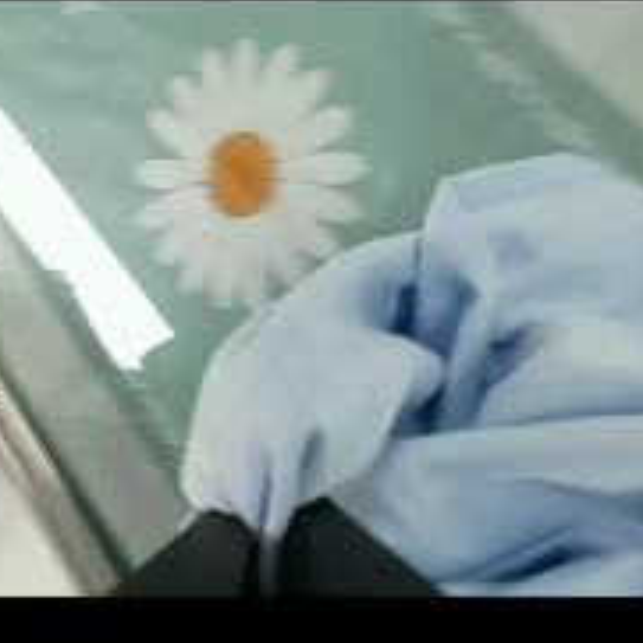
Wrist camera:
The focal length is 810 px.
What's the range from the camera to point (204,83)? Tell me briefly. The z-distance from the camera to point (204,83) is 38.3 cm.
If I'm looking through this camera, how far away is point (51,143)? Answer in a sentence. The estimated depth of point (51,143) from the camera is 42.9 cm.
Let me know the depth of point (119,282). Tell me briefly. Point (119,282) is at a depth of 41.2 cm.
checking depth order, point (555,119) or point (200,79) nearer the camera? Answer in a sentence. In this photo, of point (555,119) and point (200,79), the one closer to the camera is point (555,119).
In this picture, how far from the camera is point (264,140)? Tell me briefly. The camera is separated from point (264,140) by 36.9 cm.
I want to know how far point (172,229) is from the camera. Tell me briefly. The image puts point (172,229) at a depth of 39.5 cm.
